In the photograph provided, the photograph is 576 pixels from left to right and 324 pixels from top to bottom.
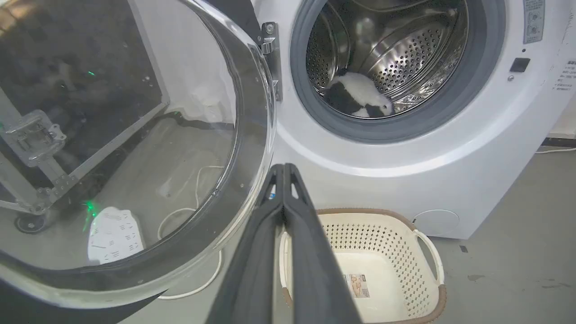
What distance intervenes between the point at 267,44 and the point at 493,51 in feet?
1.194

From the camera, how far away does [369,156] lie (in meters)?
0.491

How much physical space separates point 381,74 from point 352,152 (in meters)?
0.359

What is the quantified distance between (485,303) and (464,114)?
1.472ft

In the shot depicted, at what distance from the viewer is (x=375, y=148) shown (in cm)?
47.7

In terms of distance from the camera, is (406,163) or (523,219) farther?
(523,219)

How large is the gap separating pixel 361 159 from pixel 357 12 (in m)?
0.460

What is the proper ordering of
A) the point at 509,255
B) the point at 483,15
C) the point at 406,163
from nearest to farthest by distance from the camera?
the point at 483,15, the point at 406,163, the point at 509,255

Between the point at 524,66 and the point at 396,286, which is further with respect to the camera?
the point at 396,286

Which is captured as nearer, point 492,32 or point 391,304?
point 492,32

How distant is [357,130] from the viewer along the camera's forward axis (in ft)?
1.528

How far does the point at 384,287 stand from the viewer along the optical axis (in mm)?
521

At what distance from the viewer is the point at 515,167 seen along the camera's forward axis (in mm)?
417

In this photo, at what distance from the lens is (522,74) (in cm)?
33.7

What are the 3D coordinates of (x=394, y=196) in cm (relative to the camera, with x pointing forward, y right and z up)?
(52.5, 26.1, -9.8)

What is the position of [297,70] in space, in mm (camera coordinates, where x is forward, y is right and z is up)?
(407, 20, 160)

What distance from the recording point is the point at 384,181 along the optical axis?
0.504 m

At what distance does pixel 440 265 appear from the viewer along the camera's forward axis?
39.3cm

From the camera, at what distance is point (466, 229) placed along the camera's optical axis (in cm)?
55.1

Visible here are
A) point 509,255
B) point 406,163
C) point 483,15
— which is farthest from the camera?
point 509,255

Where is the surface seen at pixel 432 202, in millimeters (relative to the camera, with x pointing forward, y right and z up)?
(515, 349, -110)

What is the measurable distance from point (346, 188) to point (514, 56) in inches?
15.22

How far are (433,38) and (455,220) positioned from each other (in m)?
0.485
